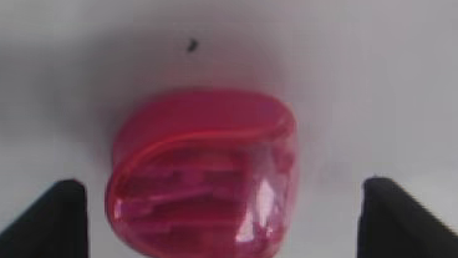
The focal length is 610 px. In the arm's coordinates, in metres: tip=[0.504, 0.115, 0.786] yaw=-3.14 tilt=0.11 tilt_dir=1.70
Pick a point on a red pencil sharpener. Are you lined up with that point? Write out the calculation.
Red pencil sharpener: pixel (203, 187)
Going straight down, the gripper lands at: (224, 204)
Error right in the picture ≈ -0.004 m
Error up in the picture ≈ 0.004 m
Picture right, in the arm's axes = (cos(yaw), sin(yaw)) = (cos(-3.14), sin(-3.14)) = (-1.000, -0.002)
Picture up, in the arm's axes = (-sin(yaw), cos(yaw)) = (0.002, -1.000)
Move = error right * picture right + error up * picture up = -0.004 * (-1.000, -0.002) + 0.004 * (0.002, -1.000) = (0.004, -0.004) m
Target = tip + move = (0.504, 0.115) + (0.004, -0.004) = (0.508, 0.111) m
Length of the move = sqrt(0.004^2 + (-0.004)^2) = 0.006 m
Lined up (within 0.02 m)? 0.006 < 0.02, so yes
